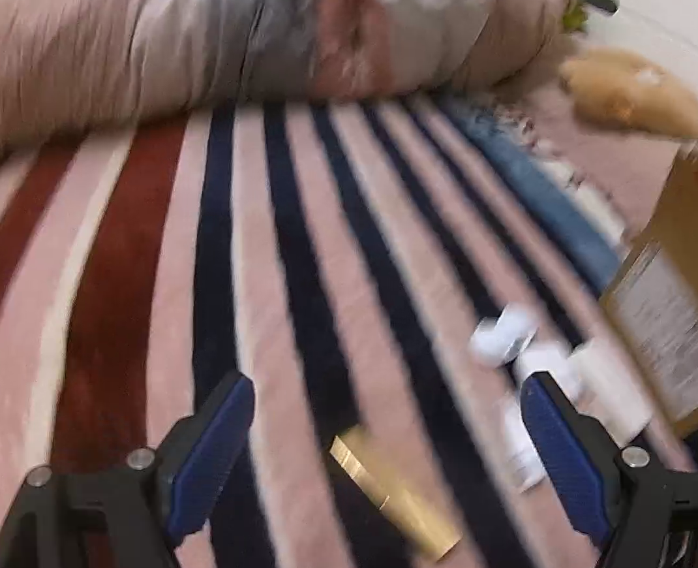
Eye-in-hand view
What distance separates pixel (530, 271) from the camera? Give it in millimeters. 343
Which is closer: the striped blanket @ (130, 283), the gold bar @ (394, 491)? gold bar
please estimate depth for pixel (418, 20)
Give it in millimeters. 447
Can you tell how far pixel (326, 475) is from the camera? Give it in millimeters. 209
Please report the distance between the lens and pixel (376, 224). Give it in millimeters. 368
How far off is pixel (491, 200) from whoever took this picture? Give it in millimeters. 418
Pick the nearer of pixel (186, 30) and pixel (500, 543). pixel (500, 543)
